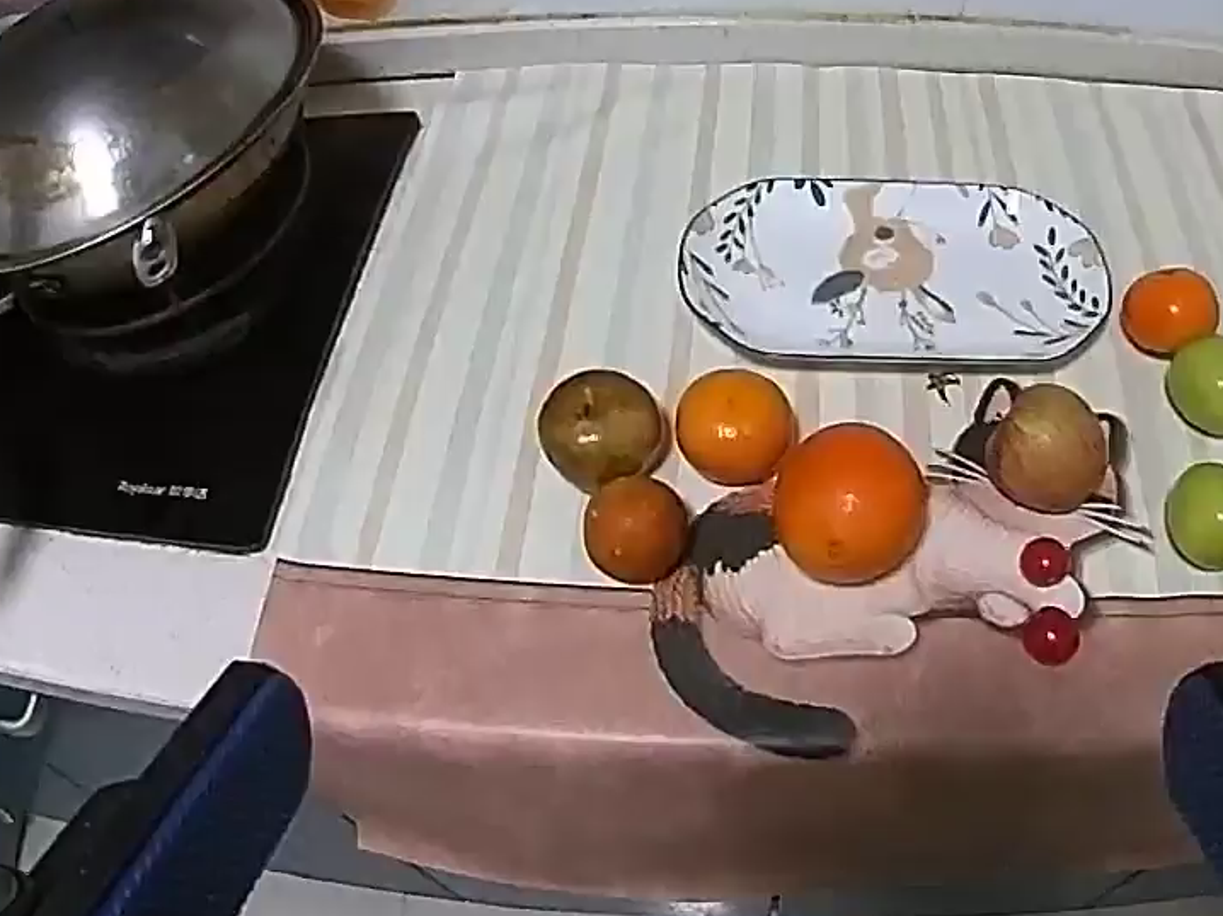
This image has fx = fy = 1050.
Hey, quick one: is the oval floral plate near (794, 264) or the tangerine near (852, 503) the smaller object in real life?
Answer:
the tangerine
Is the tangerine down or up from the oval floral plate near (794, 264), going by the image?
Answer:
down
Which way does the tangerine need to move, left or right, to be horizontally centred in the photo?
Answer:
left
